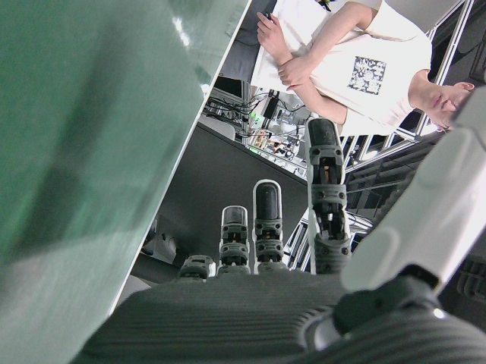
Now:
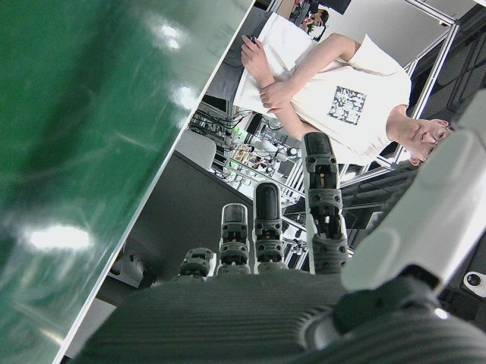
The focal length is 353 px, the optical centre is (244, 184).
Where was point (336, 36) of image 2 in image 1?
[352, 5]
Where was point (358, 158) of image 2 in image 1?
[381, 129]
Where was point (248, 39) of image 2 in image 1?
[264, 16]
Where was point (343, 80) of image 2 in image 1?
[362, 50]
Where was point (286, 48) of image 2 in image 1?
[301, 22]
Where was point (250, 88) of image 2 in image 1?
[268, 66]
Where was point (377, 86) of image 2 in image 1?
[397, 53]
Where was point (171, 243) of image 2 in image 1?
[201, 218]
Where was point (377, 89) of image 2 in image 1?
[398, 56]
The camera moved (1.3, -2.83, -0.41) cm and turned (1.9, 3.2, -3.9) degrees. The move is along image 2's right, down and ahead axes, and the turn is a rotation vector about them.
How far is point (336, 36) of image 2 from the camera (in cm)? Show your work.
Match in image 1: (352, 5)
Lens distortion: small
With the camera's turn undone = (352, 5) rotated by (-1.9, -3.2, 3.9) degrees = (340, 29)
Shift in y = 29 - 36 = -7 px, too small to triangulate
Estimated depth ≈ 127.1 cm
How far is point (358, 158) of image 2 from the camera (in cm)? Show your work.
Match in image 1: (381, 129)
Lens distortion: small
With the camera's turn undone = (381, 129) rotated by (-1.9, -3.2, 3.9) degrees = (361, 150)
Shift in y = 150 - 158 = -8 px, too small to triangulate
Estimated depth ≈ 140.1 cm
